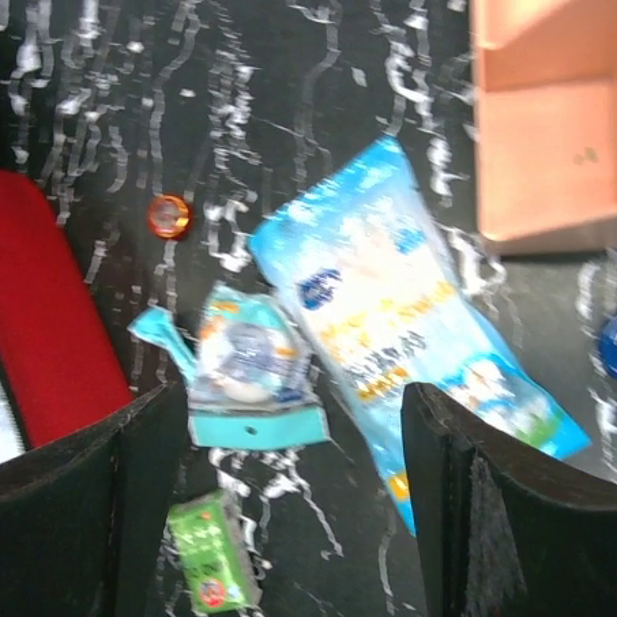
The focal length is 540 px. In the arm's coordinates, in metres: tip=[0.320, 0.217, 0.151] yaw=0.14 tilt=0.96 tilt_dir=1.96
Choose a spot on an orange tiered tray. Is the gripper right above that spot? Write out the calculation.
Orange tiered tray: pixel (580, 123)
Going straight down, the gripper lands at: (379, 375)
Error right in the picture ~ 0.094 m
Error up in the picture ~ 0.120 m
Picture right, in the arm's axes = (cos(yaw), sin(yaw)) = (cos(0.14), sin(0.14)) = (0.990, 0.140)
Picture up, in the arm's axes = (-sin(yaw), cos(yaw)) = (-0.140, 0.990)
Move = error right * picture right + error up * picture up = 0.094 * (0.990, 0.140) + 0.120 * (-0.140, 0.990) = (0.076, 0.132) m
Goal = tip + move = (0.320, 0.217) + (0.076, 0.132) = (0.396, 0.349) m
Distance to move = sqrt(0.076**2 + 0.132**2) = 0.152 m
Lined up (within 0.02 m)? 0.152 >= 0.02, so no
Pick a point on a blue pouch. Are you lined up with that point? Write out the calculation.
Blue pouch: pixel (397, 327)
Going straight down, the gripper lands at: (379, 375)
Error right in the picture ~ 0.008 m
Error up in the picture ~ 0.023 m
Picture right, in the arm's axes = (cos(yaw), sin(yaw)) = (cos(0.14), sin(0.14)) = (0.990, 0.140)
Picture up, in the arm's axes = (-sin(yaw), cos(yaw)) = (-0.140, 0.990)
Move = error right * picture right + error up * picture up = 0.008 * (0.990, 0.140) + 0.023 * (-0.140, 0.990) = (0.005, 0.024) m
Goal = tip + move = (0.320, 0.217) + (0.005, 0.024) = (0.325, 0.241) m
Distance to move = sqrt(0.005**2 + 0.024**2) = 0.025 m
Lined up (within 0.02 m)? 0.025 >= 0.02, so no
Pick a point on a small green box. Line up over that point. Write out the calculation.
Small green box: pixel (214, 552)
Going straight down, the gripper lands at: (379, 375)
Error right in the picture ~ -0.086 m
Error up in the picture ~ -0.094 m
Picture right, in the arm's axes = (cos(yaw), sin(yaw)) = (cos(0.14), sin(0.14)) = (0.990, 0.140)
Picture up, in the arm's axes = (-sin(yaw), cos(yaw)) = (-0.140, 0.990)
Move = error right * picture right + error up * picture up = -0.086 * (0.990, 0.140) + (-0.094) * (-0.140, 0.990) = (-0.072, -0.105) m
Goal = tip + move = (0.320, 0.217) + (-0.072, -0.105) = (0.248, 0.112) m
Distance to move = sqrt((-0.072)**2 + (-0.105)**2) = 0.127 m
Lined up before moving (within 0.02 m)? 0.127 >= 0.02, so no
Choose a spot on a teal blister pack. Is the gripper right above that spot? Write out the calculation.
Teal blister pack: pixel (248, 360)
Going straight down, the gripper lands at: (379, 375)
Error right in the picture ~ -0.069 m
Error up in the picture ~ 0.007 m
Picture right, in the arm's axes = (cos(yaw), sin(yaw)) = (cos(0.14), sin(0.14)) = (0.990, 0.140)
Picture up, in the arm's axes = (-sin(yaw), cos(yaw)) = (-0.140, 0.990)
Move = error right * picture right + error up * picture up = -0.069 * (0.990, 0.140) + 0.007 * (-0.140, 0.990) = (-0.069, -0.003) m
Goal = tip + move = (0.320, 0.217) + (-0.069, -0.003) = (0.251, 0.214) m
Distance to move = sqrt((-0.069)**2 + (-0.003)**2) = 0.069 m
Lined up (within 0.02 m)? 0.069 >= 0.02, so no
